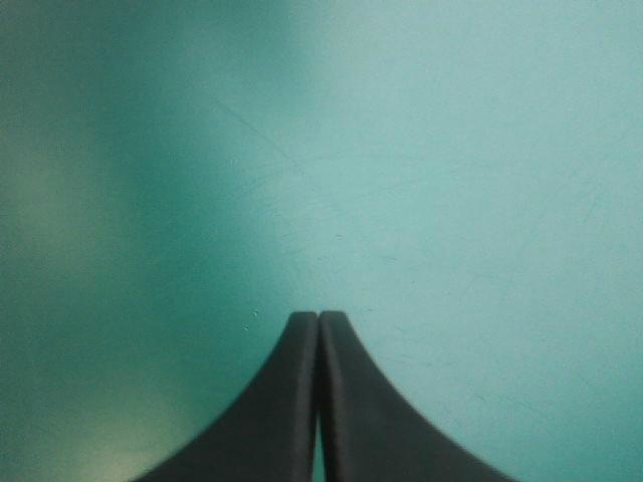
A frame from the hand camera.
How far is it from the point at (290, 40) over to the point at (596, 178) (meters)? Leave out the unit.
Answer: 0.287
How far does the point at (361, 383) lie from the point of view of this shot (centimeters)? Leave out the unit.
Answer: 8.4
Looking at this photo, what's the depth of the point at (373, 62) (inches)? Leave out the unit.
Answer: 17.6
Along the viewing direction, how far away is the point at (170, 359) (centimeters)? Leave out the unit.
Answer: 37.8
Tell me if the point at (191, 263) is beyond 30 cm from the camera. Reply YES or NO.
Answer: YES
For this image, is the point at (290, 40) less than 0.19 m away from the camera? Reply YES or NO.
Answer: NO
